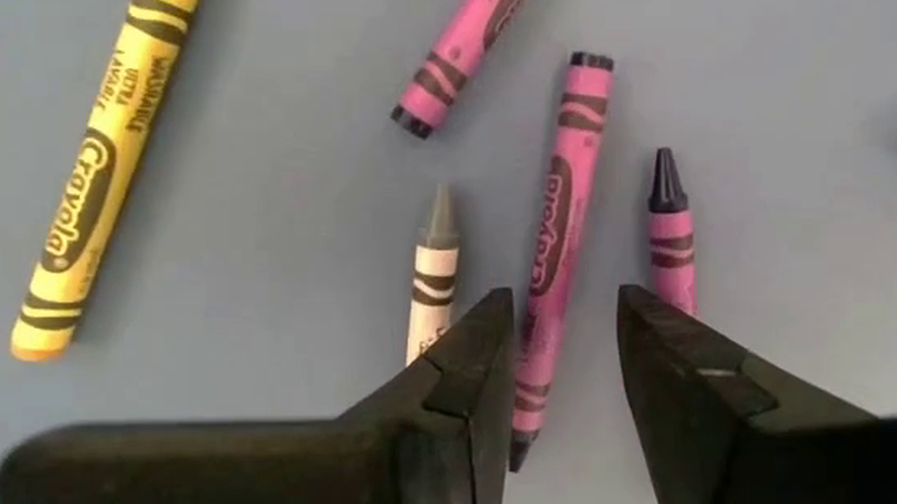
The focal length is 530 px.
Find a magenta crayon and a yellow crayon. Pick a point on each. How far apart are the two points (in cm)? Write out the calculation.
Magenta crayon: pixel (585, 99), depth ≈ 10.1 cm
Yellow crayon: pixel (155, 28), depth ≈ 9.0 cm
Difference across the image ≈ 7.6 cm
Depth difference = 10.1 - 9.0 = 1.1 cm
Distance = sqrt(difference across the image^2 + depth difference^2) = sqrt(7.6^2 + 1.1^2) = 7.7 cm
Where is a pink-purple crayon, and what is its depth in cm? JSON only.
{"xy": [671, 238], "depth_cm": 10.7}
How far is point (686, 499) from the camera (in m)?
0.075
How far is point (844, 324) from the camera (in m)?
0.123
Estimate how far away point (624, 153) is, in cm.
10.9
